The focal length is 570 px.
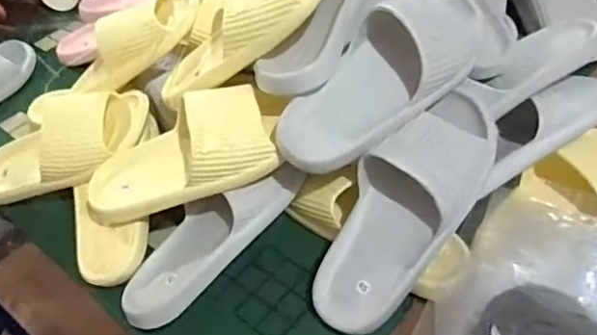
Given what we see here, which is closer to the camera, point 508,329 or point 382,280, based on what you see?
point 508,329

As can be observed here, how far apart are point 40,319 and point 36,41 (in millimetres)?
534

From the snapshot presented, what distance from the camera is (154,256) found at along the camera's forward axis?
60.2 cm

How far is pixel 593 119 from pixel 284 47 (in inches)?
13.29

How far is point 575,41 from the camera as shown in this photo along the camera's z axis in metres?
0.611

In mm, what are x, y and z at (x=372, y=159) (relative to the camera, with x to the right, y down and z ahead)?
(74, -8, 567)

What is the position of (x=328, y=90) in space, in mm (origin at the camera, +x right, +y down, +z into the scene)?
(30, -79, 576)

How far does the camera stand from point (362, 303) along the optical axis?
0.550 m

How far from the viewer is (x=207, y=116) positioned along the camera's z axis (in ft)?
1.859

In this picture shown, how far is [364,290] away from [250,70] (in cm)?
25.2

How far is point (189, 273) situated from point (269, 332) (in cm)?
10.0

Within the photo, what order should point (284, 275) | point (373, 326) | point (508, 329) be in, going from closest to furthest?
1. point (508, 329)
2. point (373, 326)
3. point (284, 275)

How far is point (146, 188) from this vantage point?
2.003 ft

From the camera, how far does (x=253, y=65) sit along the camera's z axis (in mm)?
589

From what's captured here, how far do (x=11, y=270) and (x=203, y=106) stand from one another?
300 mm

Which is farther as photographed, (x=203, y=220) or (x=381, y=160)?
(x=203, y=220)

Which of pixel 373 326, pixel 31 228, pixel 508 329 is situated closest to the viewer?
pixel 508 329

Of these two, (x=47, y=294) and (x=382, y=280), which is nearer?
(x=382, y=280)

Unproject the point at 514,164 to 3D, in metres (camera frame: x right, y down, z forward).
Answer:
(0.224, -0.003, 0.596)

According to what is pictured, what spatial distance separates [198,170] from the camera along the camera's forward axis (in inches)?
22.28

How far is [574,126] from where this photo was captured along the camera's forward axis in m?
0.606

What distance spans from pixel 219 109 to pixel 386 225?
206mm

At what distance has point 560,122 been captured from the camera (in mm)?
604
